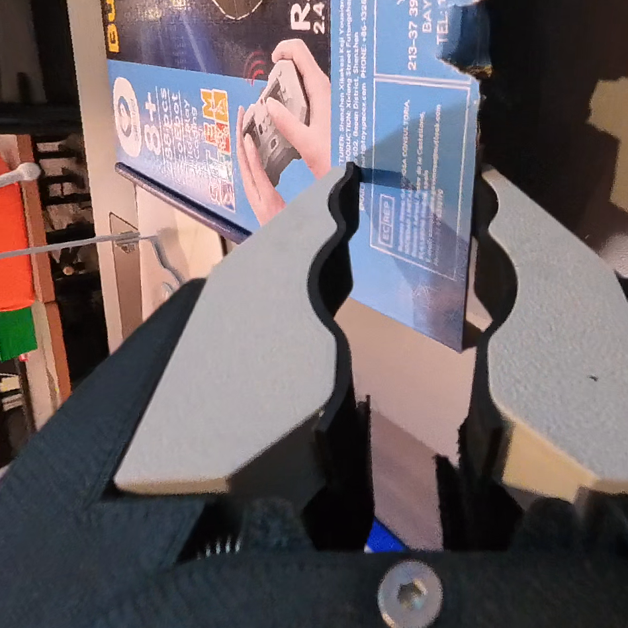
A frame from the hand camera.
the point at 296,286 z distance from camera:
0.09 m
the point at 219,271 z distance from camera:
0.10 m
the point at 235,313 z distance from camera:
0.09 m
the point at 436,403 z distance from camera:
0.23 m
the point at 243,169 z distance from camera:
0.20 m
the point at 552,266 z distance from camera:
0.09 m
the point at 110,176 z-depth:
0.56 m
